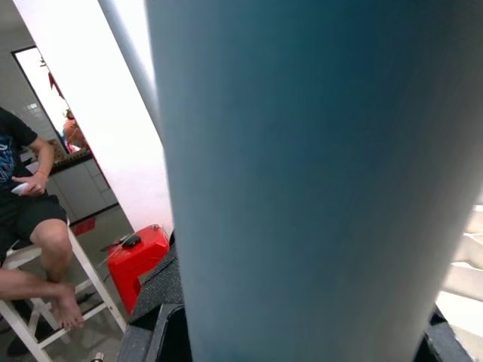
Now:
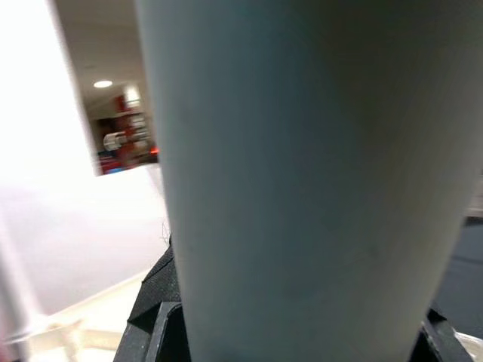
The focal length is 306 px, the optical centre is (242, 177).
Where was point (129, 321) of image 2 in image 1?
on the gripper
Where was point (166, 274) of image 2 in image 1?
on the gripper
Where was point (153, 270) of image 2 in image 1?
on the gripper
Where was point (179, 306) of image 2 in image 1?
on the gripper
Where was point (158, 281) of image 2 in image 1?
on the gripper
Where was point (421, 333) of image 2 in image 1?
on the gripper
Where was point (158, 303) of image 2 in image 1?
on the gripper
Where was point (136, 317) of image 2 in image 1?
on the gripper
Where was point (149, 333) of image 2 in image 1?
on the gripper
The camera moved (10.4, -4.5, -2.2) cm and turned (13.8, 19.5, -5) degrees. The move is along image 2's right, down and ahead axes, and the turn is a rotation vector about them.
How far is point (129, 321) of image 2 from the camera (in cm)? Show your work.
Match in image 1: it moves with the camera, so can't triangulate
Estimated depth ≈ 6.3 cm
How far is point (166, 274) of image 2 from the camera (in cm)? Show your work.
Match in image 1: it moves with the camera, so can't triangulate
Estimated depth ≈ 7.4 cm
